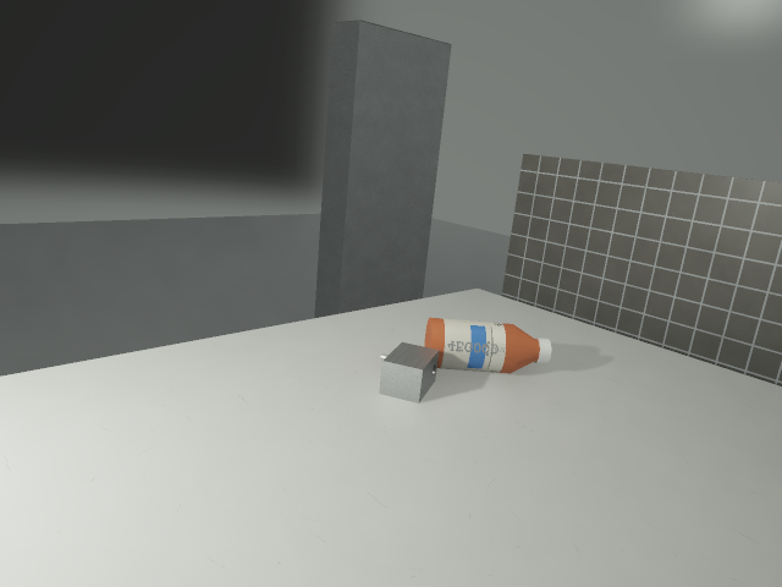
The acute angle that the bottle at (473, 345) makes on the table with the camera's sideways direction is 2°.
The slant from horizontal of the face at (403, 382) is 90°.
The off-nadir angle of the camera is 74°.
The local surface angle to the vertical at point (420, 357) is 90°.
